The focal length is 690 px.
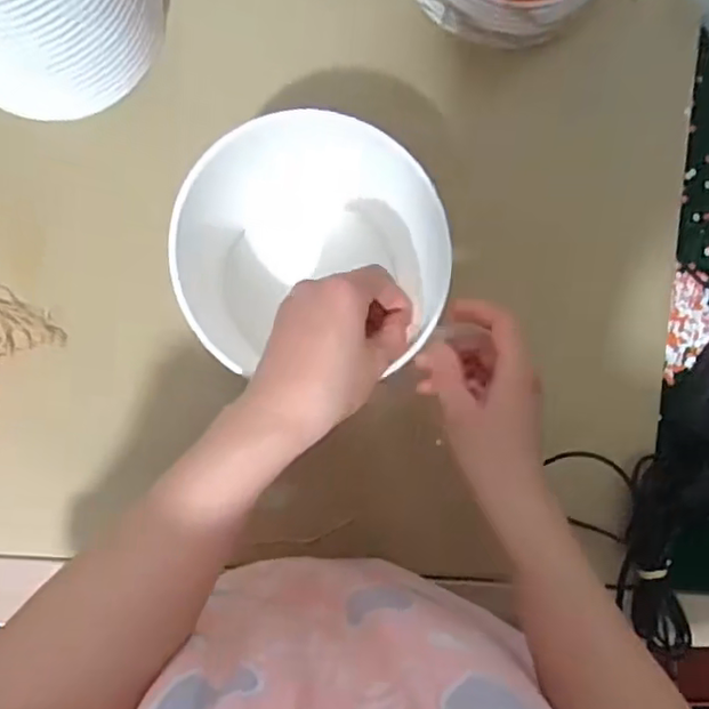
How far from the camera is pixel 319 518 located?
1.835 feet

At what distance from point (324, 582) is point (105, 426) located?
21.9 cm

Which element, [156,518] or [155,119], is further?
[155,119]

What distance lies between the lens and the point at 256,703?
294 millimetres

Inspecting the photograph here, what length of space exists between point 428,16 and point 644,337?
0.987 feet

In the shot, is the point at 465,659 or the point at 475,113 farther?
the point at 475,113

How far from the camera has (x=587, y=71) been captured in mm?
572

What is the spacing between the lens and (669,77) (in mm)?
579

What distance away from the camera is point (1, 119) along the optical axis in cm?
54.1

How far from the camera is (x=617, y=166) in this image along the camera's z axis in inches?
22.77

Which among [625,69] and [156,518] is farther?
[625,69]

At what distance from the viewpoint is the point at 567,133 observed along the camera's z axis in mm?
579

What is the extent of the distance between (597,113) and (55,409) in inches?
19.13

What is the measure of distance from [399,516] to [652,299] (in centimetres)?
27.8

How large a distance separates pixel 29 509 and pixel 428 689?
36.9 cm

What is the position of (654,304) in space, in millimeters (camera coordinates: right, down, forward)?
(252, -38, 577)

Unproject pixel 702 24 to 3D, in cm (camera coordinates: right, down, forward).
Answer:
(28.3, -26.0, 58.9)

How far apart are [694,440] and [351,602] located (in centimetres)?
31.0

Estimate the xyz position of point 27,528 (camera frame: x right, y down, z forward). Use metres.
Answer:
(-0.253, 0.139, 0.536)

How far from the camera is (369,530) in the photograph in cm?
55.7

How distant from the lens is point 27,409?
21.28 inches
